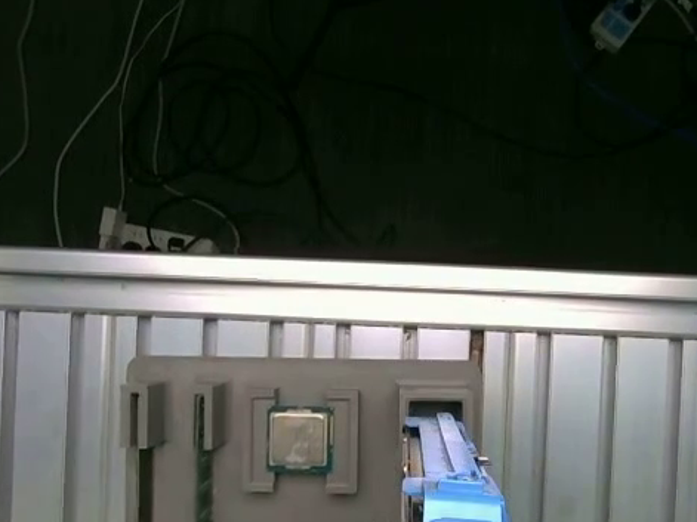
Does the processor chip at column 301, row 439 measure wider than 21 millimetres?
Yes.
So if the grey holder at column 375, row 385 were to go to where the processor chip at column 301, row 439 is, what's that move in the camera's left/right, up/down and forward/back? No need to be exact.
41 millimetres left, 29 millimetres down, 13 millimetres back.
